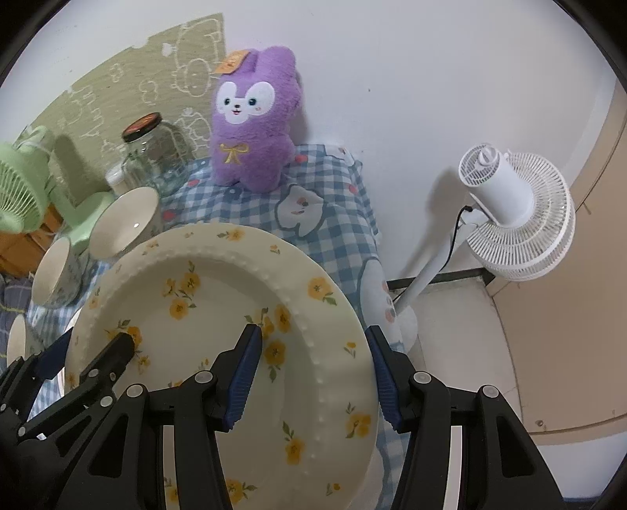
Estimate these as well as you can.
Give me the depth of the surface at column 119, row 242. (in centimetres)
approx. 27.0 cm
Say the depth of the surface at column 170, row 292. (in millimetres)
approx. 138 mm
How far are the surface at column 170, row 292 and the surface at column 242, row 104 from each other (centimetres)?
approx. 25.3 cm
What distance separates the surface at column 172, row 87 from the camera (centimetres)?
approx. 26.2 cm
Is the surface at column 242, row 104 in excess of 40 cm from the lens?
no
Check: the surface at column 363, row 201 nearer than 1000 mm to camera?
yes
